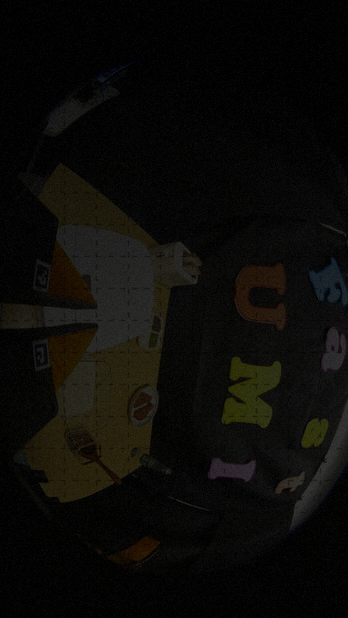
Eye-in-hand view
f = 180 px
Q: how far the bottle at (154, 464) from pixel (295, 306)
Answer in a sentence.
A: In the real scene, the bottle at (154, 464) and pixel (295, 306) are separated by 97.9 cm, point to point.
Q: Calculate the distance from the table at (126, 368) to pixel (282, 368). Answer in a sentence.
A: A straight line from the table at (126, 368) to pixel (282, 368) would be 75.3 cm long.
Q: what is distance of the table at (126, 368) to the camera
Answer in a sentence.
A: The camera sees the table at (126, 368) at a depth of 56.4 cm.
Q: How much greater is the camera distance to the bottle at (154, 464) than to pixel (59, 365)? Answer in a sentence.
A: From the viewpoint, the bottle at (154, 464) is farther than pixel (59, 365) by approximately 41.2 cm.
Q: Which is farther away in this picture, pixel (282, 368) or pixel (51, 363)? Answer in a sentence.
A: Of pixel (282, 368) and pixel (51, 363), the one farther from the camera is pixel (282, 368).
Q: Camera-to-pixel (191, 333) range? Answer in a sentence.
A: The image puts pixel (191, 333) at a depth of 82.4 cm.
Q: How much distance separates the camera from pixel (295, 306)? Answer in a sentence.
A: Relative to the camera, pixel (295, 306) sits at a depth of 61.7 cm.
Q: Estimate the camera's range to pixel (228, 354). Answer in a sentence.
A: The distance from the camera to pixel (228, 354) comes out to 73.9 cm.
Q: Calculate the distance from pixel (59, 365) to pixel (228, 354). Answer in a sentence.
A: As the crow flies, pixel (59, 365) to pixel (228, 354) is 77.4 cm.
